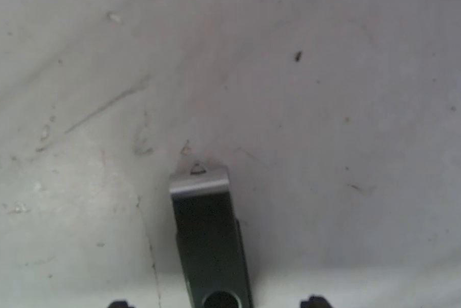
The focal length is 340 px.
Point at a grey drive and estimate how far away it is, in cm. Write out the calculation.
Pixel: (214, 247)
Endpoints: (180, 261), (244, 250)
Span in pixels = √((244 − 180)² + (261 − 250)²) = 65 px
Physical span ≈ 1.9 cm
Distance = focal length × physical span ÷ span in pixels = 340 × 1.9 ÷ 65 = 9.9 cm
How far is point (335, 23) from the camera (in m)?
0.088
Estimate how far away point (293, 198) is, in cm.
10.3
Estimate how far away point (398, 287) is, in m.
0.113
